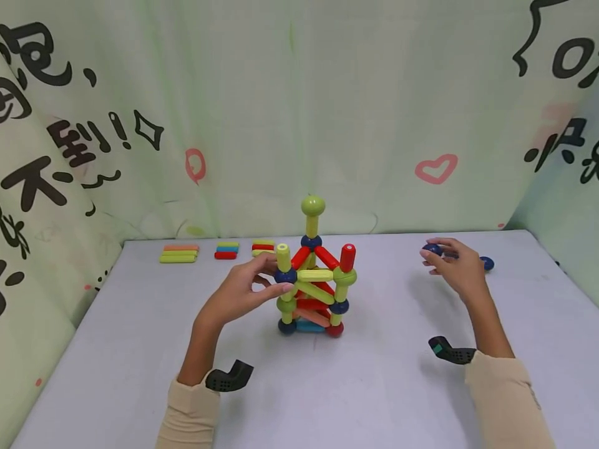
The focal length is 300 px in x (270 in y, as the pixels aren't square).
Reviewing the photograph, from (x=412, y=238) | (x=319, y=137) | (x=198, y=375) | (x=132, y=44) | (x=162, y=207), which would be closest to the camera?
(x=198, y=375)

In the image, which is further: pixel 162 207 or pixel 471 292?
pixel 162 207

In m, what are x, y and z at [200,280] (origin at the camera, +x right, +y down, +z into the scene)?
(-0.233, 0.145, 0.693)

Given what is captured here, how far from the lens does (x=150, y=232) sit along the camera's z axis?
0.75 metres

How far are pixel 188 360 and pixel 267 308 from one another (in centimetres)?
25.4

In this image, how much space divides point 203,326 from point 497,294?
596 millimetres

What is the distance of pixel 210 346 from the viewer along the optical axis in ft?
1.31

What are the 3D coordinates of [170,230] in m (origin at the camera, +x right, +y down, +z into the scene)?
(-0.327, 0.017, 0.739)

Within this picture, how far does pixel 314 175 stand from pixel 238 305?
14.77 inches

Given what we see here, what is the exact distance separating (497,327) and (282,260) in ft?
1.06

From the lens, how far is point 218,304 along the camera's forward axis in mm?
399

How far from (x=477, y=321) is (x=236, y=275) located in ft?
1.19

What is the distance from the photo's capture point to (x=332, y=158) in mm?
647

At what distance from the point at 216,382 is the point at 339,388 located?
0.21 m

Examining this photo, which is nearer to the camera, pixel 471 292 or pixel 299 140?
pixel 471 292

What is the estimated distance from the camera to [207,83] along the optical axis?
21.09 inches

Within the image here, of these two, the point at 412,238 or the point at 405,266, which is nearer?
the point at 405,266

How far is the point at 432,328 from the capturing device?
585 millimetres

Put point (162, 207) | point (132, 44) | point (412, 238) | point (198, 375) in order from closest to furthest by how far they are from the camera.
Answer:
point (198, 375) < point (132, 44) < point (162, 207) < point (412, 238)

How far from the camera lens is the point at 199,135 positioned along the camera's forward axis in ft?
1.98

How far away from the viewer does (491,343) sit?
1.493 feet

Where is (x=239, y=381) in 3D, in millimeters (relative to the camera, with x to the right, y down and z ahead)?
(-79, 230, 395)

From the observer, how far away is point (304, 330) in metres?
0.57
